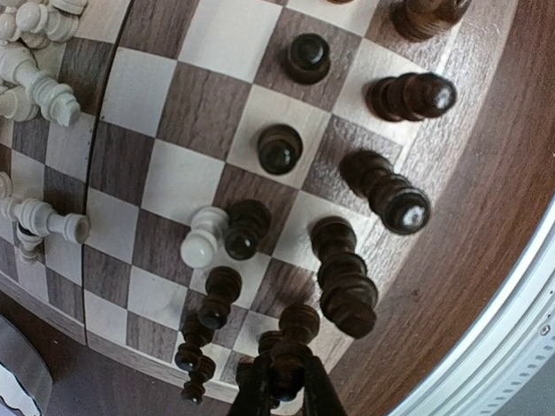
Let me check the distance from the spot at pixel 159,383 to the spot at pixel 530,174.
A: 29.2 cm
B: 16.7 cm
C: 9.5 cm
A

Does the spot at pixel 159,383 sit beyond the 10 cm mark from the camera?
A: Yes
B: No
A

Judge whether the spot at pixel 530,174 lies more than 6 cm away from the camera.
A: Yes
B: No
A

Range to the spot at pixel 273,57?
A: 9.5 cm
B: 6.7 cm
A

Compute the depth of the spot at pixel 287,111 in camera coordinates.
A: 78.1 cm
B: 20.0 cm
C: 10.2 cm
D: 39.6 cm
C

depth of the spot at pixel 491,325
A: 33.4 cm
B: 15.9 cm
B

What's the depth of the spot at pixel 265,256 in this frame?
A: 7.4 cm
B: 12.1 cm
B

